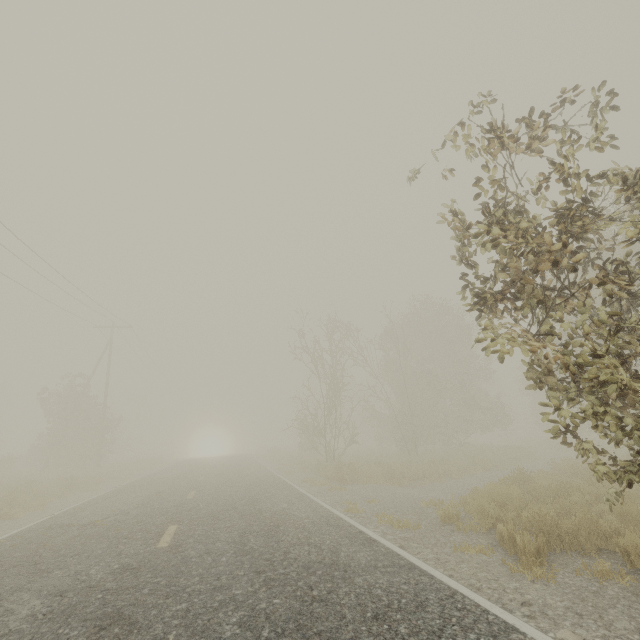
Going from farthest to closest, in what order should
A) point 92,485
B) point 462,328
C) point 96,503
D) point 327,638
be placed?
point 462,328, point 92,485, point 96,503, point 327,638

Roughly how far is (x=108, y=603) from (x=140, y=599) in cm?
33

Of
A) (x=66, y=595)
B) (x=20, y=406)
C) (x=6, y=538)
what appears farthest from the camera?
(x=20, y=406)

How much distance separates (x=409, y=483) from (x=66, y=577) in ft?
40.5

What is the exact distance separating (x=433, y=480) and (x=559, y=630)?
11671 millimetres

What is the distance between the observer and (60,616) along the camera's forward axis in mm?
3324

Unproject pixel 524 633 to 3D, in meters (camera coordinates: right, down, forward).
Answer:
(1.83, 2.81, 2.87)

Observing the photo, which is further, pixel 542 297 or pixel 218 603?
pixel 542 297

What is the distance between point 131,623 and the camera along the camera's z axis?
311 cm

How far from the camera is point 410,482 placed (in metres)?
13.9

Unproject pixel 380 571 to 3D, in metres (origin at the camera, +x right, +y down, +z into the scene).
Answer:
(0.79, 3.30, 4.20)

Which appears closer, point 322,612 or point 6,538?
point 322,612

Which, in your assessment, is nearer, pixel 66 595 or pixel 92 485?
pixel 66 595

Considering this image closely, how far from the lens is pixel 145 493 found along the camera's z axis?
11.5m

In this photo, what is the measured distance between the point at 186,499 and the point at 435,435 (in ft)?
72.2

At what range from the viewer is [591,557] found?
4.83 m

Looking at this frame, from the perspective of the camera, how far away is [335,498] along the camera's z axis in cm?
1023

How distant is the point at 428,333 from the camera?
29.3m

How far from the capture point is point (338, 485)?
12.8 meters

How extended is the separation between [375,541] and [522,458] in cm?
2003

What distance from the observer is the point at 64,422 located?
24.8 metres

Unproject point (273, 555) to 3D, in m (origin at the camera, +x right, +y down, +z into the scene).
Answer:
(-0.70, 3.54, 4.80)
